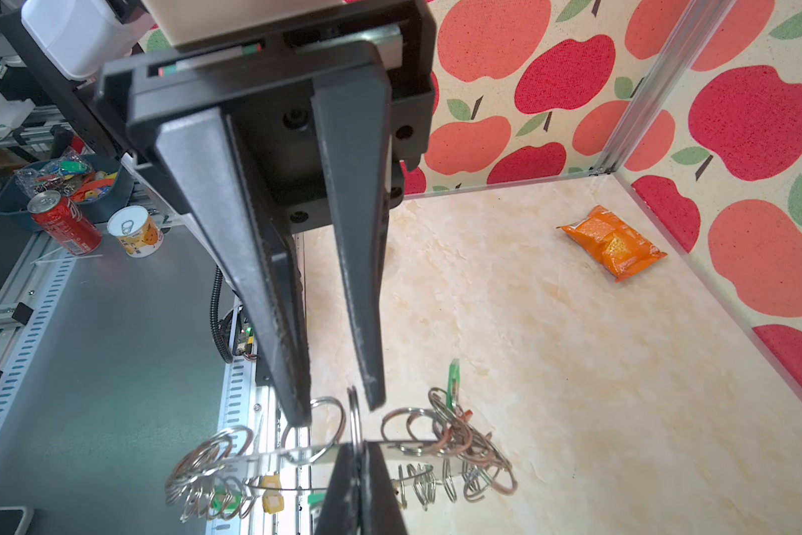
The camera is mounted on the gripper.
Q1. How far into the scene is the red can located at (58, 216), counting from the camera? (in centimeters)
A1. 61.2 cm.

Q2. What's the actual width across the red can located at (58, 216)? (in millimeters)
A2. Roughly 69 mm.

